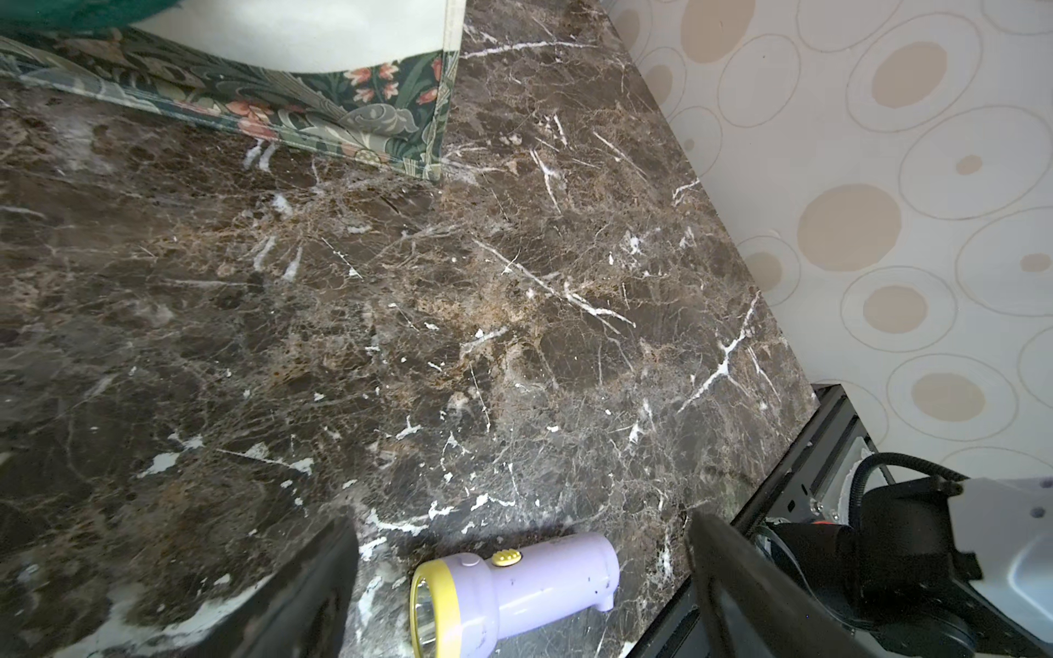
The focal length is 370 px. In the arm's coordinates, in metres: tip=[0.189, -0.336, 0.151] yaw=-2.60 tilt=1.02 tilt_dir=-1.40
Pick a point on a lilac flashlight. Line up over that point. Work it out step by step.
Lilac flashlight: pixel (477, 601)
Where the gripper would land: (395, 527)
Error right in the image ≈ 0.033 m
Error up in the image ≈ -0.029 m
Image right, in the arm's axes = (cos(yaw), sin(yaw)) = (cos(-2.60), sin(-2.60)) = (-0.857, -0.516)
Image up, in the arm's axes = (-sin(yaw), cos(yaw)) = (0.516, -0.857)
Move = error right · image right + error up · image up = 0.033 · (-0.857, -0.516) + (-0.029) · (0.516, -0.857) = (-0.043, 0.008) m
New position = tip + move = (0.189, -0.336) + (-0.043, 0.008) = (0.146, -0.328) m
Length of the move = √((-0.043)² + 0.008²) = 0.044 m
Lined up before the move (within 0.02 m)? 0.044 ≥ 0.02, so no
